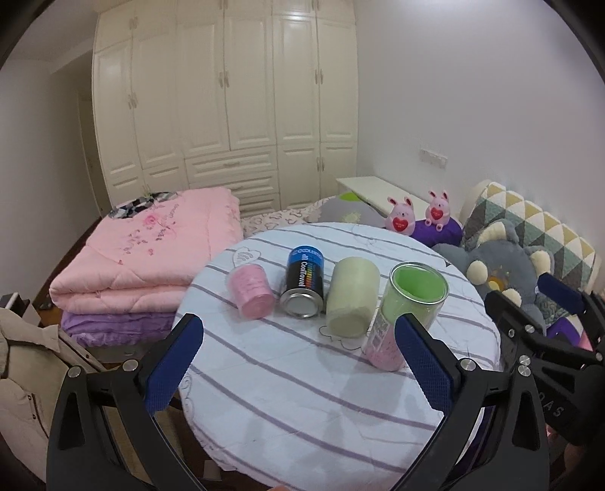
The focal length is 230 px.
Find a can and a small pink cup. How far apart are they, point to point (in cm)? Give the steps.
Can: at (301, 299), depth ≈ 32.1 cm
Small pink cup: at (248, 287), depth ≈ 33.1 cm
Gap in the image plane ≈ 7.8 cm
Depth gap = 33.1 - 32.1 = 1.0 cm
Distance = sqrt(gap in the image plane^2 + depth gap^2) = sqrt(7.8^2 + 1.0^2) = 7.9 cm
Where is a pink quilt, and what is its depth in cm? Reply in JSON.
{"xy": [139, 263], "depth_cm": 72.6}
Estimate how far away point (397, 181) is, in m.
1.62
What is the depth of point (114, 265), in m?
0.70
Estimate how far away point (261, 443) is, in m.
0.18
